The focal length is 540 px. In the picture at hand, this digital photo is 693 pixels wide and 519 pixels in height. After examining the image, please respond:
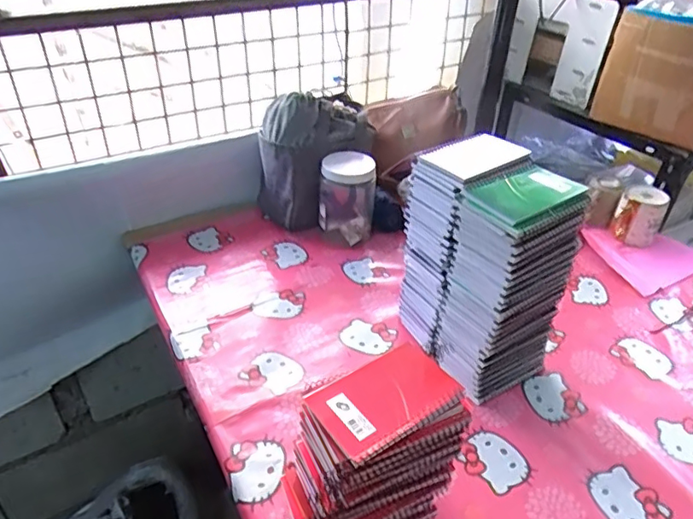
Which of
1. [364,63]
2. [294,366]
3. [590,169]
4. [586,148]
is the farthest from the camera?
[586,148]

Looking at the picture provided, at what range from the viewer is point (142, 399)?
46.29 inches

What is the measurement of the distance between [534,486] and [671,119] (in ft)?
2.46

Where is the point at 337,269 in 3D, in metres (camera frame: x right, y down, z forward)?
(-0.016, 0.017, 0.960)

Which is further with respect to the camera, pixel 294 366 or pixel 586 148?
pixel 586 148

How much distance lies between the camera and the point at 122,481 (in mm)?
1209

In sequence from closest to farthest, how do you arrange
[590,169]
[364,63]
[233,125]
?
[233,125] < [364,63] < [590,169]

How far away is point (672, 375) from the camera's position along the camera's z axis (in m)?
0.77

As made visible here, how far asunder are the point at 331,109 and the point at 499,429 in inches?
23.95

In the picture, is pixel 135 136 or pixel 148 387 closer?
pixel 135 136

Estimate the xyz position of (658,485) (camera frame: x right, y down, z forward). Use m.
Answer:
(0.363, 0.263, 0.628)

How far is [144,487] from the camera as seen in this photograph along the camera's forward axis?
3.926ft

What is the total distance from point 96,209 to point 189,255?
7.40 inches

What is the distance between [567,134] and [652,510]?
1212 millimetres

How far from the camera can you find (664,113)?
3.290ft

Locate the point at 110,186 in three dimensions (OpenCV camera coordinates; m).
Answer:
(-0.423, -0.131, 0.967)

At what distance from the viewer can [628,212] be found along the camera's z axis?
101.8cm

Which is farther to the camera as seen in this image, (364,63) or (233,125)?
(364,63)

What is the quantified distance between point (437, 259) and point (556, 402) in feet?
0.83

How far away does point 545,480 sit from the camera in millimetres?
632

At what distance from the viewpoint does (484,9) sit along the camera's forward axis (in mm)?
1237

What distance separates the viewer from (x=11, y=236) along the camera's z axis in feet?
2.97

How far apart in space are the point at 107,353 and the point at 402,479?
771 millimetres
